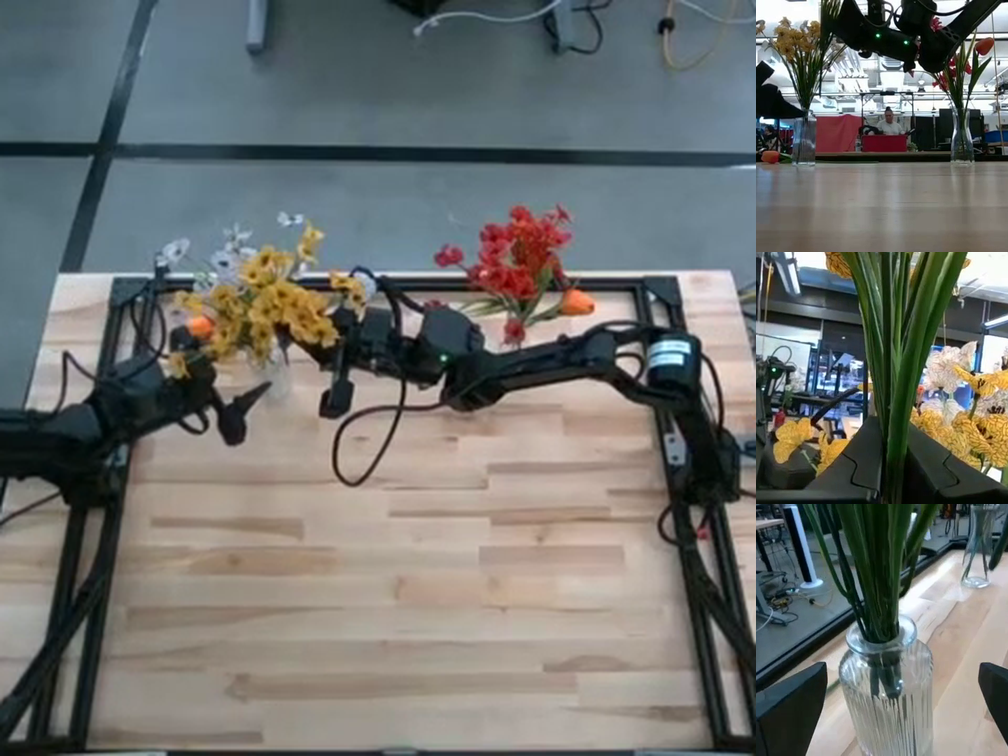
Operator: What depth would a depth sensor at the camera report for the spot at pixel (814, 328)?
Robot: Approximately 14.6ft.
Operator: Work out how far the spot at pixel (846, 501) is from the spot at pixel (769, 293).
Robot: Approximately 15.8ft.
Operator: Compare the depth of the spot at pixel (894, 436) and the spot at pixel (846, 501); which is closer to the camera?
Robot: The spot at pixel (846, 501).
